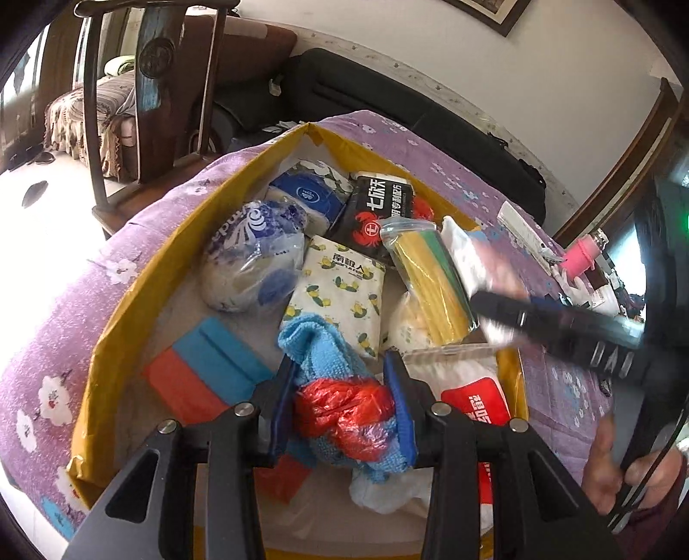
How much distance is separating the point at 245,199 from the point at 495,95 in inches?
71.68

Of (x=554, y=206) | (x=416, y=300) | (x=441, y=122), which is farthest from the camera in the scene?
(x=554, y=206)

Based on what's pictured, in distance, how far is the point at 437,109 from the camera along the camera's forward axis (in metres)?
1.207

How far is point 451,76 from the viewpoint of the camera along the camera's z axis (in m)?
1.136

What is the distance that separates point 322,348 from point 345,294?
0.048 meters

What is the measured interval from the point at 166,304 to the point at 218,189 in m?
0.066

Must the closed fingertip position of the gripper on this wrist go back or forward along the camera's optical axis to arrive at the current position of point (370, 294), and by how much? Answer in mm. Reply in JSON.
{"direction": "forward", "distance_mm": 23}

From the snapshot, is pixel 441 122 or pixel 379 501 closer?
pixel 379 501

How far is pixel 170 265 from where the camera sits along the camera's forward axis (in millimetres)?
102

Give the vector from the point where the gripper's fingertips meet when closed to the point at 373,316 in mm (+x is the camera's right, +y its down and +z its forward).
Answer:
(17, -20, 14)

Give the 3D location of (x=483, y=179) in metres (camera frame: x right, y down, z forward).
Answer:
(0.840, -0.656, 1.323)

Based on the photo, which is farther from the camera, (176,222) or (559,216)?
(559,216)

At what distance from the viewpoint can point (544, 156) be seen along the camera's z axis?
125.0 centimetres

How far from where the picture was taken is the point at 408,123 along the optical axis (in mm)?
1246

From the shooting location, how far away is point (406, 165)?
0.420 m

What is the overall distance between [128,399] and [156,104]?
65.8cm

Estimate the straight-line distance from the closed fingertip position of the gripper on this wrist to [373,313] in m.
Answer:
0.031

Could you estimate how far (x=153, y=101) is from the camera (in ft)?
1.218

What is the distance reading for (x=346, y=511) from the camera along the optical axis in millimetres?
96

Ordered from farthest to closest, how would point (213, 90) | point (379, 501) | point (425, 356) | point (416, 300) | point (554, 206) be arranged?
1. point (554, 206)
2. point (213, 90)
3. point (416, 300)
4. point (425, 356)
5. point (379, 501)

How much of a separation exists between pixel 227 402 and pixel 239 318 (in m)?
0.049

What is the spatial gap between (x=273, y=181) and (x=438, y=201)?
0.601ft

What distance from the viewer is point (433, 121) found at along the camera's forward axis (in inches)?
48.24

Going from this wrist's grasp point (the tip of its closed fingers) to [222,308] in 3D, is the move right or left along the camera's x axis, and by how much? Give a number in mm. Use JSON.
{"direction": "left", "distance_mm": 59}

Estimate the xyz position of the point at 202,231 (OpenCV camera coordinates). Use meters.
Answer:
(-0.073, -0.030, 0.122)

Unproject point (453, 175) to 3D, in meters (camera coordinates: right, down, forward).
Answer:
(0.254, -0.260, 0.531)

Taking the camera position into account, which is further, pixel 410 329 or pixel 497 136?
pixel 497 136
